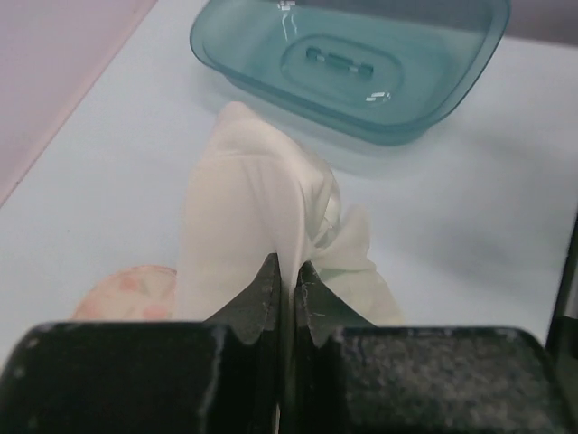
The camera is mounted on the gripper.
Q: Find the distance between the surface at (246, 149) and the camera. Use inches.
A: 6.5in
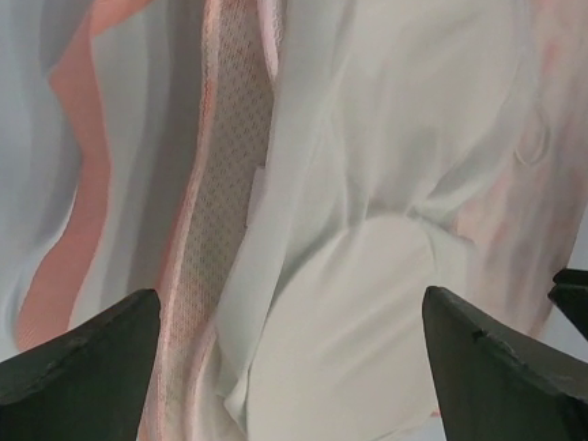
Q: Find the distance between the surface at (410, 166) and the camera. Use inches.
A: 9.1in
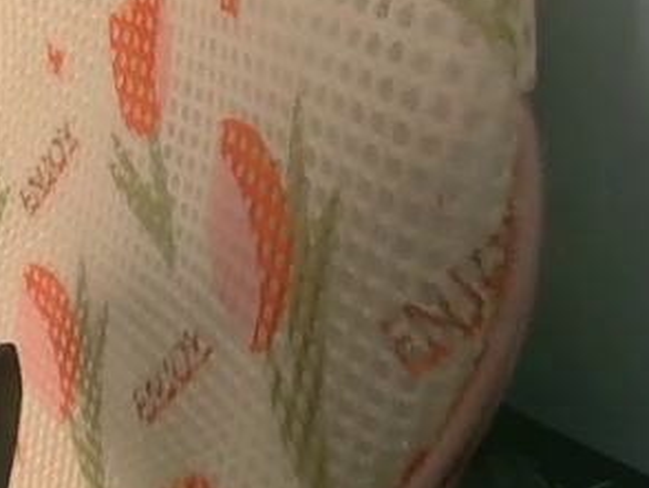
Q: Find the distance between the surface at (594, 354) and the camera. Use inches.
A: 5.0in
